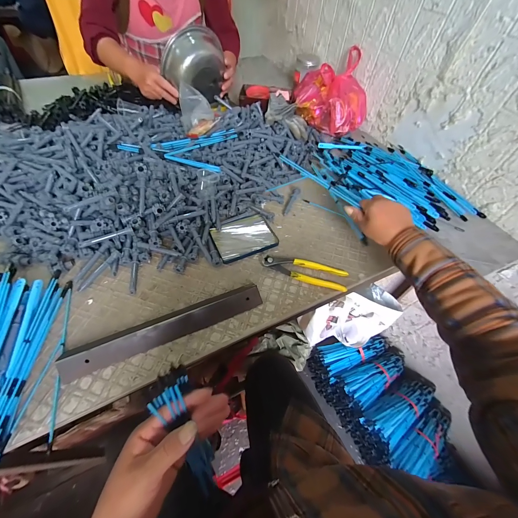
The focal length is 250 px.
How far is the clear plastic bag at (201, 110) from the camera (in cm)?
66.0
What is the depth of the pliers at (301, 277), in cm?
49.1
